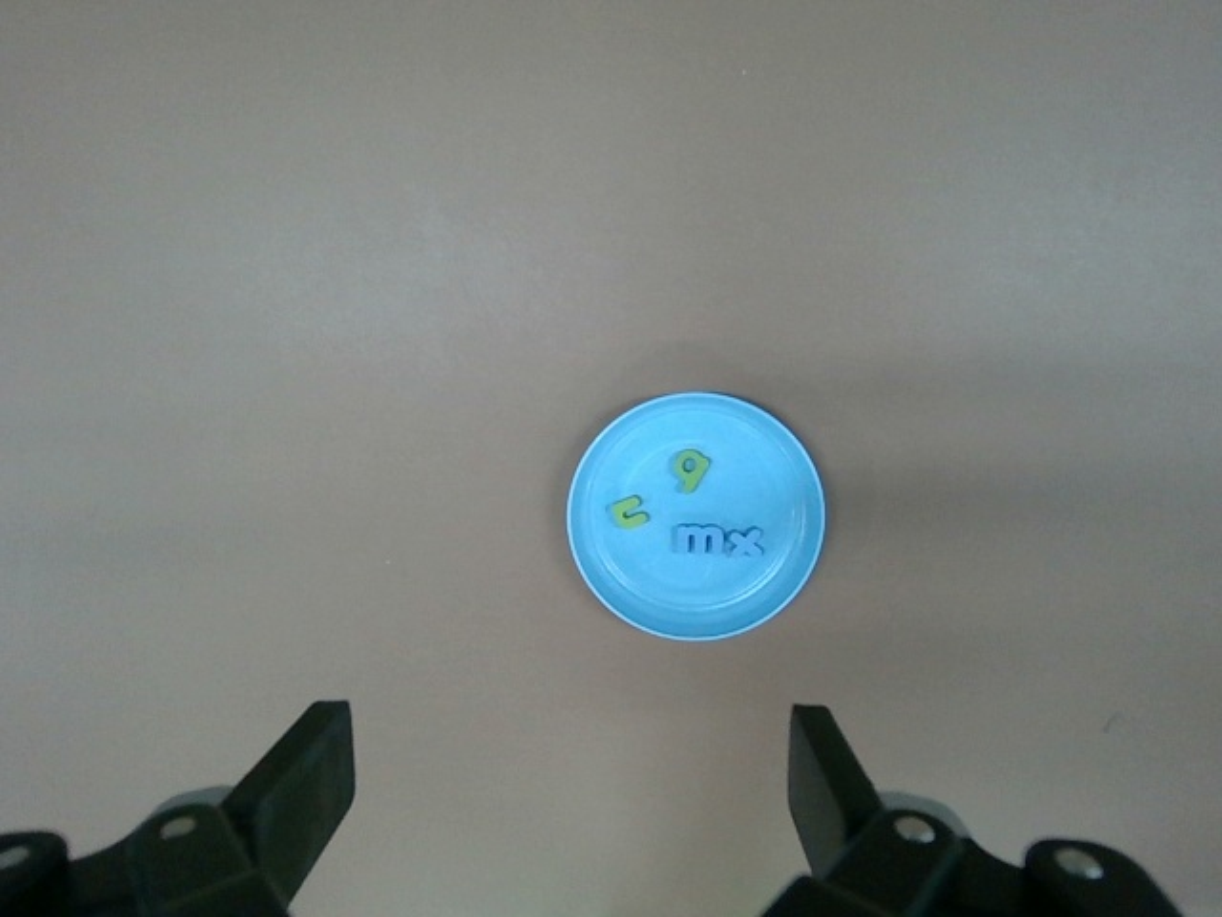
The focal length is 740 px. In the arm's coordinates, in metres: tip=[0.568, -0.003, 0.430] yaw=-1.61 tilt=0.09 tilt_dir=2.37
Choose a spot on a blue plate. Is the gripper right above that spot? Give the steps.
Blue plate: pixel (697, 495)
Spot straight below the gripper: (636, 461)
Offset right in the image ≈ 0.048 m
Offset up in the image ≈ -0.028 m
Image right, in the arm's axes = (cos(yaw), sin(yaw)) = (cos(-1.61), sin(-1.61)) = (-0.039, -0.999)
Image up, in the arm's axes = (-sin(yaw), cos(yaw)) = (0.999, -0.039)
Move = offset right * image right + offset up * image up = 0.048 * (-0.039, -0.999) + (-0.028) * (0.999, -0.039) = (-0.030, -0.047) m
Goal = tip + move = (0.568, -0.003) + (-0.030, -0.047) = (0.538, -0.050) m
Length of the move = sqrt((-0.030)^2 + (-0.047)^2) = 0.056 m
Lined up (within 0.02 m)? 0.056 >= 0.02, so no
